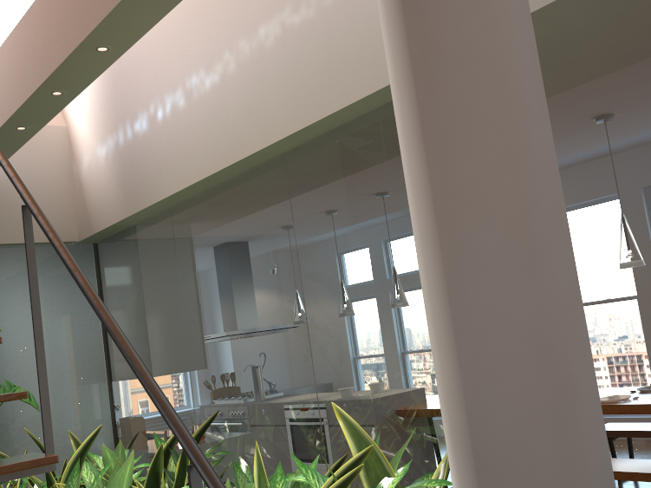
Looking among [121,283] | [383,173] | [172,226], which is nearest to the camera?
[383,173]

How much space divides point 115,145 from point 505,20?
3.65 m

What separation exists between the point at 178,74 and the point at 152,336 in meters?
1.67

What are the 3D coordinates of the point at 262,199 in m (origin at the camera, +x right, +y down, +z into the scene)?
(-0.31, -0.22, 3.81)

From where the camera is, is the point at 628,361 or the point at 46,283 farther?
the point at 628,361

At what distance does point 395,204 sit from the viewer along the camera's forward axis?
306 cm

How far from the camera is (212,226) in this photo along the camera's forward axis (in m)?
4.20

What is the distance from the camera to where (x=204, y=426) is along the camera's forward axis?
3875 mm

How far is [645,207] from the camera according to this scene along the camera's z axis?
23.2 ft

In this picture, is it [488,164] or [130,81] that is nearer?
[488,164]

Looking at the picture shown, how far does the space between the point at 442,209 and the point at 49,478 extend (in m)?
2.66

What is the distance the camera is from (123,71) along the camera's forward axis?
4674mm

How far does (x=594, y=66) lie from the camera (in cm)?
296

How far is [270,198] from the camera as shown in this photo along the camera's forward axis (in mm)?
3750

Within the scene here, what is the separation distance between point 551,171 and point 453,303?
340 millimetres

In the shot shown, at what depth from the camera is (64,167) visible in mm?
5383

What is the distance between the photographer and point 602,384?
758 cm

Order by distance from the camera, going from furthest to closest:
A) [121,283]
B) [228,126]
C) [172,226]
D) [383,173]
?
[121,283] > [172,226] > [228,126] > [383,173]

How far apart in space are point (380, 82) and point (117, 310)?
305 cm

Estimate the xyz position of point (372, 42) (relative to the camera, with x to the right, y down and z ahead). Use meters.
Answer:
(0.18, -0.77, 2.91)

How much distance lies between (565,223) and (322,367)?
206 cm

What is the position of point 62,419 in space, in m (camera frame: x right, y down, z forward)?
(-1.74, 1.16, 5.16)
